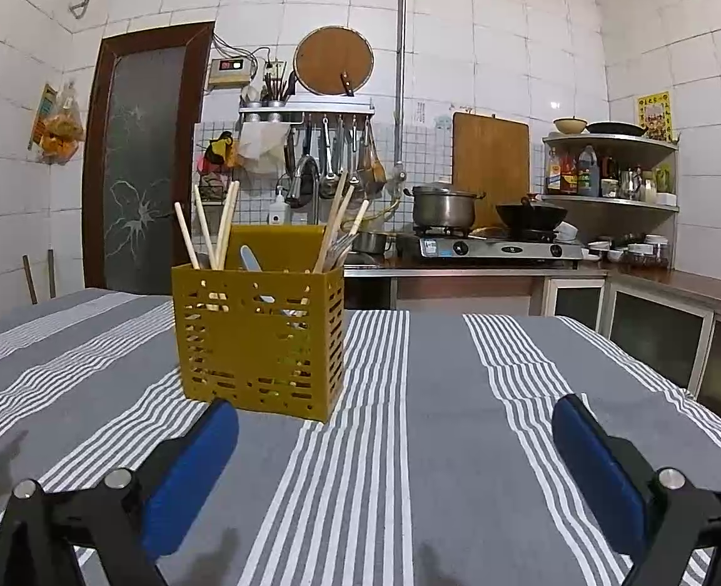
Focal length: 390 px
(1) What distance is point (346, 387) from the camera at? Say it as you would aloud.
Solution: Thirty-eight centimetres.
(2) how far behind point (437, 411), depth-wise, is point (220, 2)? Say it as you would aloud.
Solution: One hundred eight centimetres.
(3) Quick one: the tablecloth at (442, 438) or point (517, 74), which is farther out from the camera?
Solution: Point (517, 74).
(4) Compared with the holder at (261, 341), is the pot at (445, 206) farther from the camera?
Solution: Yes.
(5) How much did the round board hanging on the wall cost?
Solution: The photo can't show what the round board cost.
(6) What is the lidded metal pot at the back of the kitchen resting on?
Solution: The lidded metal pot is on the gas stove.
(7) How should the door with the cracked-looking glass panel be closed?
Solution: Gently, by its frame
